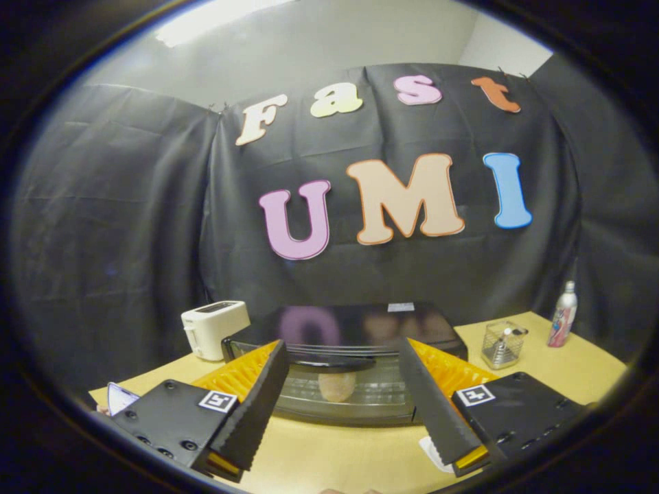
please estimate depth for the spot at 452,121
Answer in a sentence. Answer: The depth of the spot at 452,121 is 24.0 inches.
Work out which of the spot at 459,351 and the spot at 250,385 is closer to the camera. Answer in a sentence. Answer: Comparing the spot at 459,351 and the spot at 250,385, the smaller distance from the camera belongs to the spot at 250,385.
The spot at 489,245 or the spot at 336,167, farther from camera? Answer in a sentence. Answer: When the spot at 489,245 and the spot at 336,167 are compared by camera distance, the farther is the spot at 336,167.
